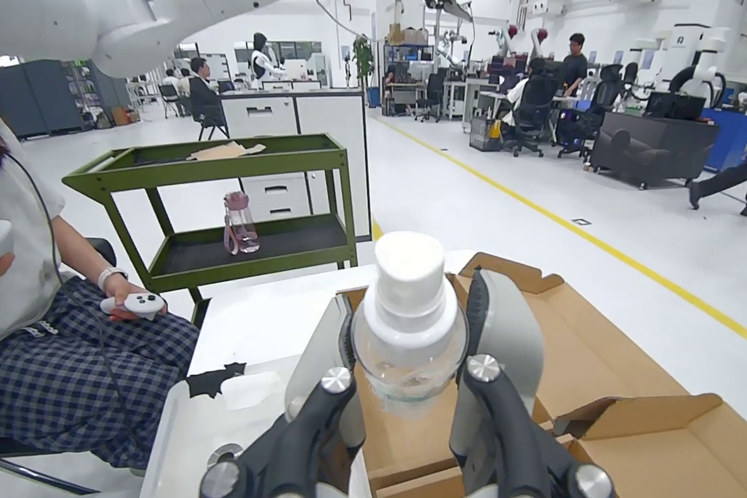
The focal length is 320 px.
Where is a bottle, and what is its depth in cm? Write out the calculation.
Position in the image: (238, 236)
Edges: (229, 193), (243, 252)
Apparent span = sqrt((243 - 229)^2 + (252 - 193)^2) = 61 px
Real span: about 21.0 cm
Distance = focal length * real span / apparent span = 320 * 21.0 / 61 = 110.2 cm
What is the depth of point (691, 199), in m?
2.84
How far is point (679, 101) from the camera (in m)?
2.96
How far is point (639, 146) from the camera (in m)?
3.08
